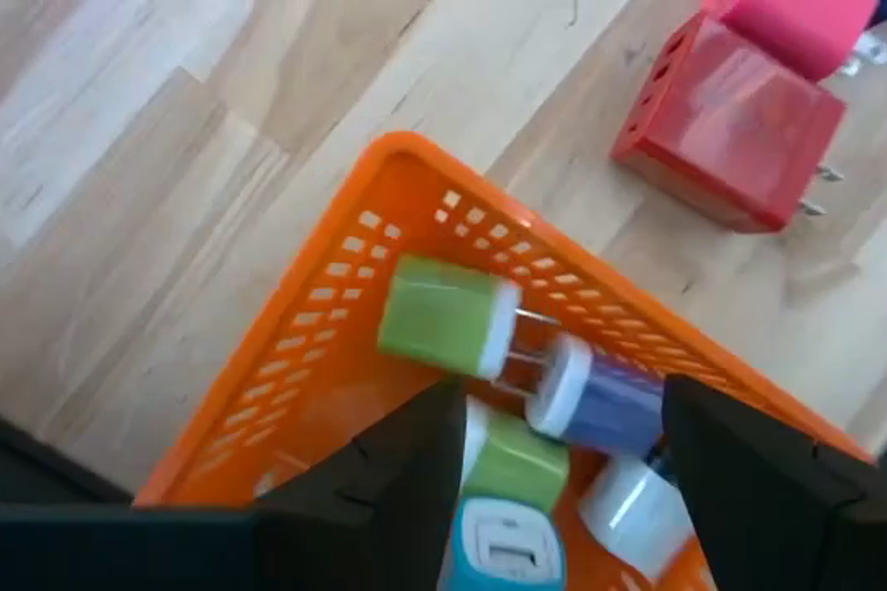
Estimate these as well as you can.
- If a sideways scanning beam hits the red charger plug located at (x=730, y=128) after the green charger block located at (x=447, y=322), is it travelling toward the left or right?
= right
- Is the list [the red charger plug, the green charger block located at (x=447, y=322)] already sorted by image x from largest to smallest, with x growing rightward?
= yes
